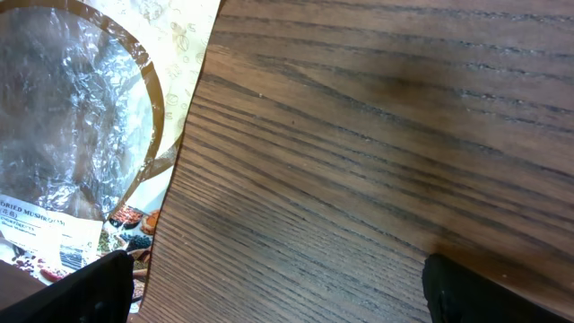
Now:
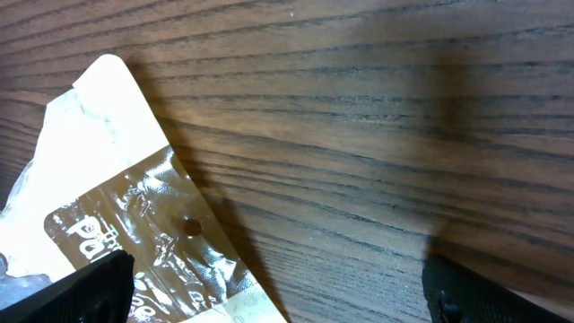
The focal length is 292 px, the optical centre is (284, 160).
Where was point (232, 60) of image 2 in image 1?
[480, 49]
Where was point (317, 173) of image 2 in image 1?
[549, 203]
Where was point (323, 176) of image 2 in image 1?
[557, 208]
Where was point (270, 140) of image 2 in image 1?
[495, 152]
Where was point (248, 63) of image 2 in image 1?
[503, 57]
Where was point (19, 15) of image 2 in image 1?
out of view
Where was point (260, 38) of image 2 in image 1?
[536, 30]
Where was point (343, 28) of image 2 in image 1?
out of view
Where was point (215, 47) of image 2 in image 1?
[460, 29]
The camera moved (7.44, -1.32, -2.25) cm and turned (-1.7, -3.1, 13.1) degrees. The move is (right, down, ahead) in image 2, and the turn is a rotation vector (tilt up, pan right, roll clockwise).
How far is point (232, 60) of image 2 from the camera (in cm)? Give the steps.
Same point in image 1: (480, 49)
Lens distortion: small
Without the rotation = (480, 49) rotated by (1.7, 3.1, -13.1) degrees = (473, -11)
Shift in x = 473 − 232 = 241 px
Pixels from centre = 473 − 284 = 189 px
Depth = (focal length × move right − pixels from centre × move ahead) / shift = (292 × 7.44 − 189 × (-2.25)) / 241 = (2172.48 − (-425.25)) / 241 = 2597.73 / 241 = 10.8 cm
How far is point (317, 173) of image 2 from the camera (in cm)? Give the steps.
Same point in image 1: (549, 203)
Lens distortion: small
Without the rotation = (549, 203) rotated by (1.7, 3.1, -13.1) degrees = (581, 130)
Shift in x = 581 − 317 = 264 px
Pixels from centre = 581 − 284 = 297 px
Depth = (focal length × move right − pixels from centre × move ahead) / shift = (292 × 7.44 − 297 × (-2.25)) / 264 = (2172.48 − (-668.25)) / 264 = 2840.73 / 264 = 10.8 cm
